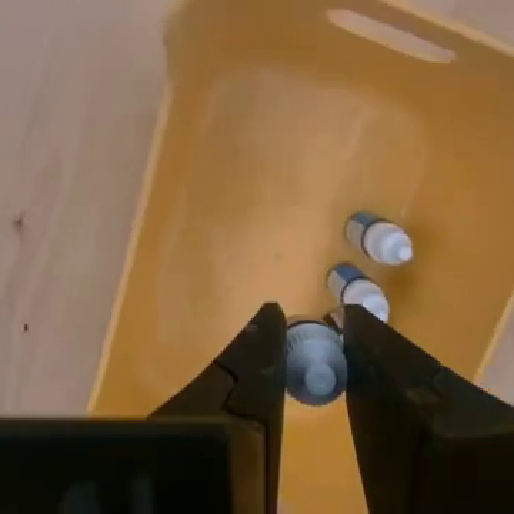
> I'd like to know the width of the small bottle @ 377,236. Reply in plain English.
In reality, the small bottle @ 377,236 is 1.6 cm wide.
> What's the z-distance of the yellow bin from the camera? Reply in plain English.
The yellow bin is at a depth of 21.4 cm.
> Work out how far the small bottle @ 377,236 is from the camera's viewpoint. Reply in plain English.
The distance between the lens and the small bottle @ 377,236 is 20.1 cm.
